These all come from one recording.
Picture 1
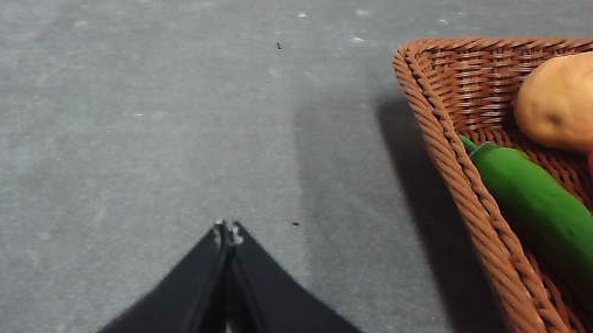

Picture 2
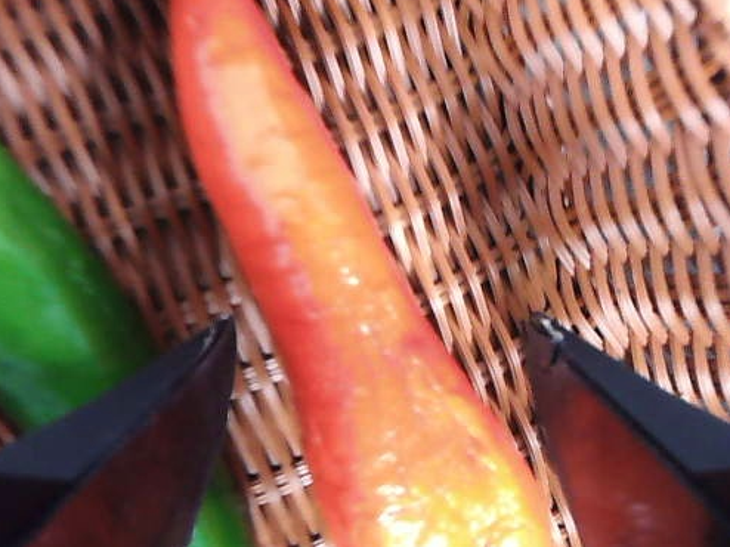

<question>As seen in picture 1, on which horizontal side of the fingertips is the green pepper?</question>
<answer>Right.</answer>
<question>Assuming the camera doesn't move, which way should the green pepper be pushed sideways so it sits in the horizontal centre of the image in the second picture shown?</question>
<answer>Right.</answer>
